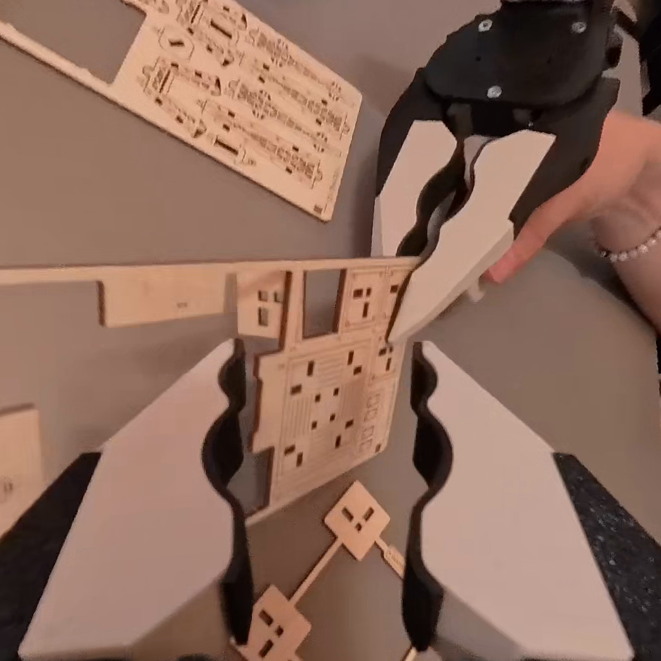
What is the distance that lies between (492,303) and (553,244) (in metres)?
0.09

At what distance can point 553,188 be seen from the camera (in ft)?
0.68

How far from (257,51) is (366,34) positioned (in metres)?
0.09

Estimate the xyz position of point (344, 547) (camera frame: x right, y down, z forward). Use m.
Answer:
(0.006, 0.097, 0.212)

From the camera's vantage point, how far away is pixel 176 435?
9.6 centimetres

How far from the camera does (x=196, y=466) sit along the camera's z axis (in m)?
0.09

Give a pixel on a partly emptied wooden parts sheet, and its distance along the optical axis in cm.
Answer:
[157, 295], 13.1 cm

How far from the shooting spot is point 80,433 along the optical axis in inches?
6.99

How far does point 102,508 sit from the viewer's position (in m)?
0.08

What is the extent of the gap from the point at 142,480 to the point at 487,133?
22.1 cm

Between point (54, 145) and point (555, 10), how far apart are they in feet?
0.70

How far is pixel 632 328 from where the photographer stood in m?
0.38

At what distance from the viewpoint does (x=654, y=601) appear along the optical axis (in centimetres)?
6.4

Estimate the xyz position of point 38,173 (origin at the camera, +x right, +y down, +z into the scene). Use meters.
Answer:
(-0.111, -0.057, 0.203)

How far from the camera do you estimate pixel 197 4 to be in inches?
10.54
